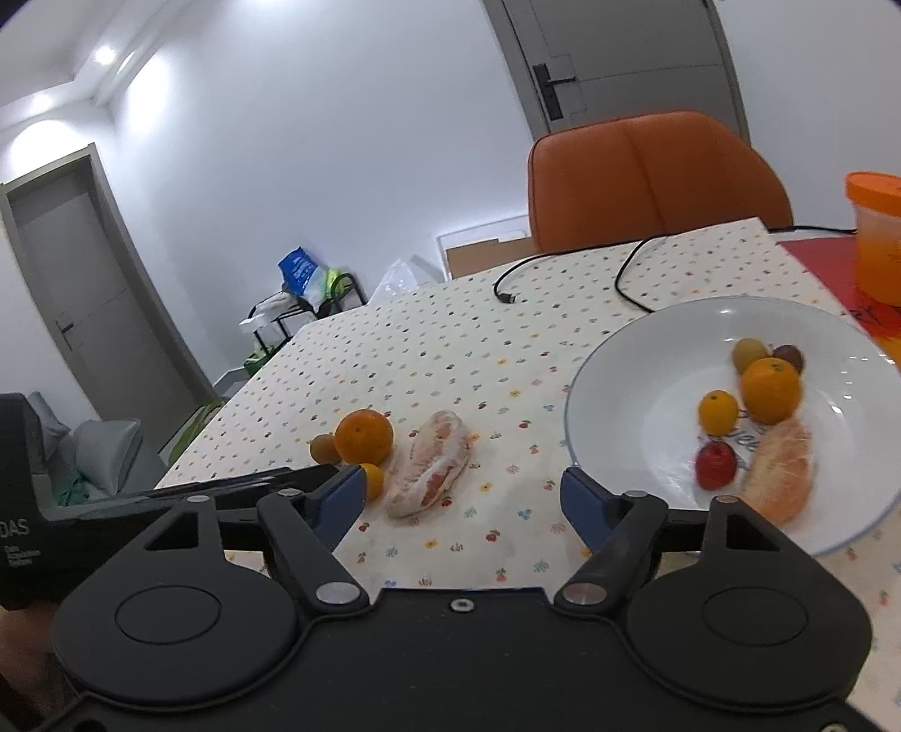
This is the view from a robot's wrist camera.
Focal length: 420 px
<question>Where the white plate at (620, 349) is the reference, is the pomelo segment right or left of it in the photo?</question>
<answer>Left</answer>
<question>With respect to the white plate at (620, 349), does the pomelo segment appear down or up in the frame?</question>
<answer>Down</answer>
